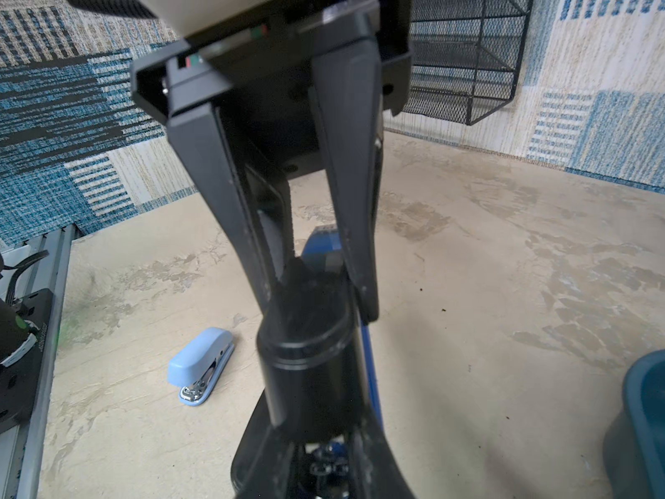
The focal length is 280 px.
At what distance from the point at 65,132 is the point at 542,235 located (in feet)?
2.486

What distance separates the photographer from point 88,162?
20.11 inches

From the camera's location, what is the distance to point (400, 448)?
0.198 m

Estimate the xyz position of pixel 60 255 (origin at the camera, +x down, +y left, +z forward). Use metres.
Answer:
(0.009, 0.453, 0.452)

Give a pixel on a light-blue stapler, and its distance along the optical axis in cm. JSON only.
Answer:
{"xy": [201, 363], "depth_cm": 23.2}

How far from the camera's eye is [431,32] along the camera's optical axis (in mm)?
571

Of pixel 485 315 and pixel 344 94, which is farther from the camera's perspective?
pixel 485 315

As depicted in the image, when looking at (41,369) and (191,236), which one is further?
(191,236)

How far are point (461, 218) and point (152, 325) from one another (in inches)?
16.19

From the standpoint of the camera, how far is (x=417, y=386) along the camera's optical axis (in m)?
0.229

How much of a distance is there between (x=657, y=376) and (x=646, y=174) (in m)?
0.415

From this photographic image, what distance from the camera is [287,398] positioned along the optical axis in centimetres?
6.5

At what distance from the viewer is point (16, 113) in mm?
433

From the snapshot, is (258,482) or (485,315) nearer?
(258,482)

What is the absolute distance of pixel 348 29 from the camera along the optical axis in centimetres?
8.1

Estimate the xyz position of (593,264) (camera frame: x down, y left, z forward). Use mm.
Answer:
(15, -276, 307)

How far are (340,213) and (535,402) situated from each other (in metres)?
0.224

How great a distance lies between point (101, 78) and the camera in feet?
1.565
